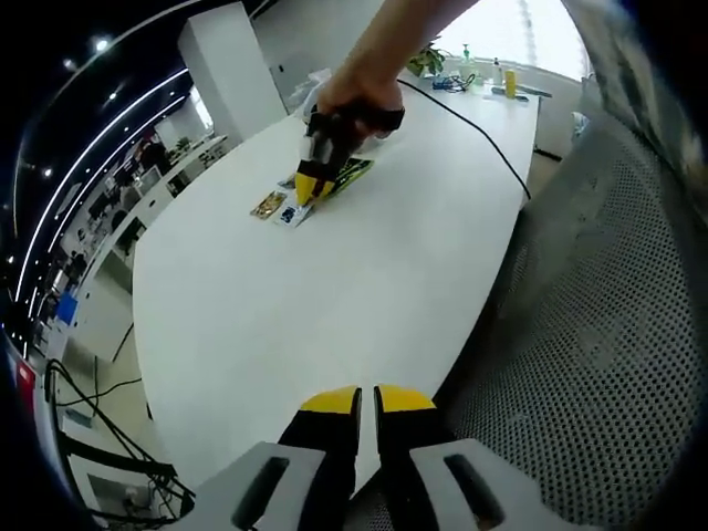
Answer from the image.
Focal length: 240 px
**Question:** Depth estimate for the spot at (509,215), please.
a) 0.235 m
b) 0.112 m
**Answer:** a

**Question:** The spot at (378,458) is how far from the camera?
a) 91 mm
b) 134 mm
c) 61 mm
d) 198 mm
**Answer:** b

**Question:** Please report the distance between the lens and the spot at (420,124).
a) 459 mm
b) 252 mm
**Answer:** a

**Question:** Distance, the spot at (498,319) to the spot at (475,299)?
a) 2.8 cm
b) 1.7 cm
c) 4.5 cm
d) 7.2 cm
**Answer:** a

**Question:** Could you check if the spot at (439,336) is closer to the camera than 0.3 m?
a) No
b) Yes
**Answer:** b

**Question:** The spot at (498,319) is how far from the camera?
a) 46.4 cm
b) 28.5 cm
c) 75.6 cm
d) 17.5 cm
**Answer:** d

